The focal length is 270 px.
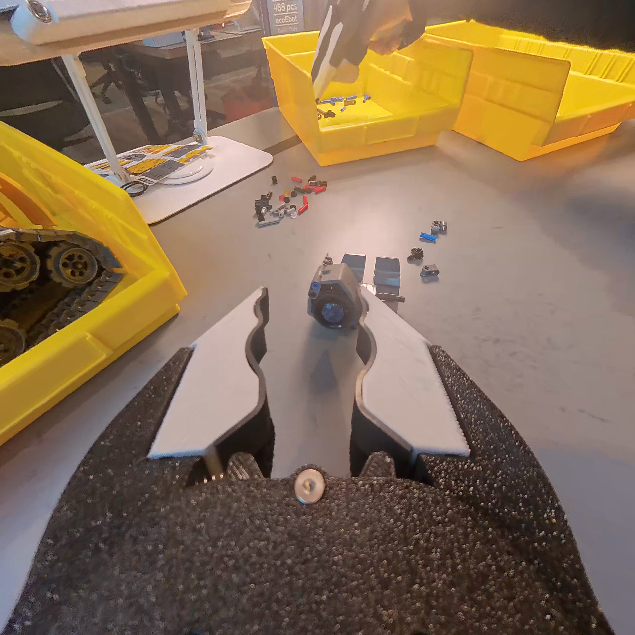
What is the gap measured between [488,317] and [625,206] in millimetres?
248

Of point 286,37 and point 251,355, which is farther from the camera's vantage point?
point 286,37

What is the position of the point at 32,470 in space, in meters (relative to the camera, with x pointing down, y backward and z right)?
(0.094, -0.163, -0.174)

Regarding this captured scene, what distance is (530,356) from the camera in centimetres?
19.4

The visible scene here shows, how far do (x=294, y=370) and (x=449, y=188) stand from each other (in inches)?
12.08

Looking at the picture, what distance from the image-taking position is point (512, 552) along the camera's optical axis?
4.4 cm

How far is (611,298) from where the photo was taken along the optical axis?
8.70 inches

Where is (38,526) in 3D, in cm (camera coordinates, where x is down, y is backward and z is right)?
(11.4, -14.6, -15.3)

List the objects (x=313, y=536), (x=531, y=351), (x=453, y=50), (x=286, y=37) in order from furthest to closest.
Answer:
(x=286, y=37), (x=453, y=50), (x=531, y=351), (x=313, y=536)

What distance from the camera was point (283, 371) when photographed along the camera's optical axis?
19.6 cm

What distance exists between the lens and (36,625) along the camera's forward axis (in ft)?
0.130

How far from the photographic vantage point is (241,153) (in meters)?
0.415

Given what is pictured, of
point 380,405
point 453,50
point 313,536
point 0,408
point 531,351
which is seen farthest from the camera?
point 453,50

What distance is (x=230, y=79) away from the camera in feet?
6.686

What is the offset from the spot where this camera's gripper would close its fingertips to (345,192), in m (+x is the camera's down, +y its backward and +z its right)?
(-0.144, -0.187, 0.036)

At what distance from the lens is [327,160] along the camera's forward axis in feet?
1.222

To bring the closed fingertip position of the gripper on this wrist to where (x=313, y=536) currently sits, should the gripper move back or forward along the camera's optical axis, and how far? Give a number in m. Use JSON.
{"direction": "back", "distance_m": 0.107}

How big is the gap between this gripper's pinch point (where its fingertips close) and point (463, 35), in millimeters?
623

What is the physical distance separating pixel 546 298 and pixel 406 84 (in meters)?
0.424

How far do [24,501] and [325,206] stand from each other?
1.128 feet

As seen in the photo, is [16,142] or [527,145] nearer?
[16,142]

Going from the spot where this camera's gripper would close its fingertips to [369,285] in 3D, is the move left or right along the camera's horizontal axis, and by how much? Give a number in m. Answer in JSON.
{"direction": "right", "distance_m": 0.043}

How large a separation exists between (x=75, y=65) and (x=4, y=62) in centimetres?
5.9

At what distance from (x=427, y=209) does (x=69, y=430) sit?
0.379 m

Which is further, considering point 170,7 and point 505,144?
point 505,144

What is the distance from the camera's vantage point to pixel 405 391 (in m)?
0.077

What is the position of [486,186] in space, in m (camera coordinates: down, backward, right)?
(-0.164, -0.333, 0.212)
